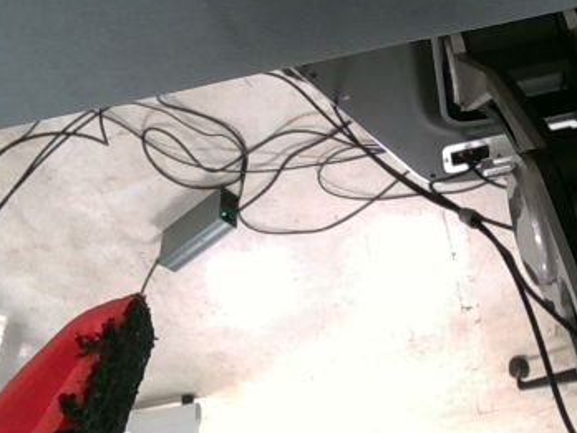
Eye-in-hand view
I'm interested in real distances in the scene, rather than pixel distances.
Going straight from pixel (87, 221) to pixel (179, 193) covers 0.22 meters.
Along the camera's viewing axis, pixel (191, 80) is 0.20 meters out.
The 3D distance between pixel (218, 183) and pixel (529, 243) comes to 0.95 meters.
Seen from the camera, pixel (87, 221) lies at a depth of 1.46 meters.
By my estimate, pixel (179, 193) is 1.41 meters from the camera.
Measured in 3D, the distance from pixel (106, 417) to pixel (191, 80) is 0.13 meters.
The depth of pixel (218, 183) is 1.39 meters.
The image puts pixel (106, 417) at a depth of 0.09 meters.
